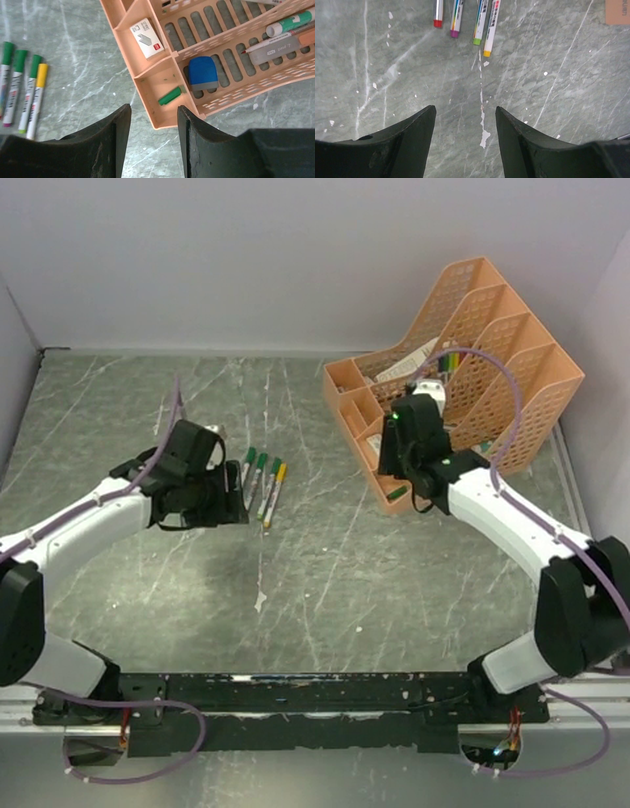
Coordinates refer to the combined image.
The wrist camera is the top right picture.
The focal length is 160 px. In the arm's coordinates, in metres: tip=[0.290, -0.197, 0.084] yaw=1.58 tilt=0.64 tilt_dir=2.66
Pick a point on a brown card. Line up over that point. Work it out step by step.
Brown card: at (617, 11)
Going straight down, the gripper lands at: (448, 84)
Gap right in the image ≈ 0.266 m
Gap up in the image ≈ 0.103 m
Image right, in the arm's axes = (cos(yaw), sin(yaw)) = (cos(1.58), sin(1.58)) = (-0.009, 1.000)
Image up, in the arm's axes = (-sin(yaw), cos(yaw)) = (-1.000, -0.009)
Move = gap right * image right + gap up * image up = 0.266 * (-0.009, 1.000) + 0.103 * (-1.000, -0.009) = (-0.105, 0.265) m
New position = tip + move = (0.290, -0.197) + (-0.105, 0.265) = (0.185, 0.068) m
Length of the move = sqrt((-0.105)^2 + 0.265^2) = 0.285 m
Lined up before the move (within 0.02 m)? 0.285 >= 0.02, so no
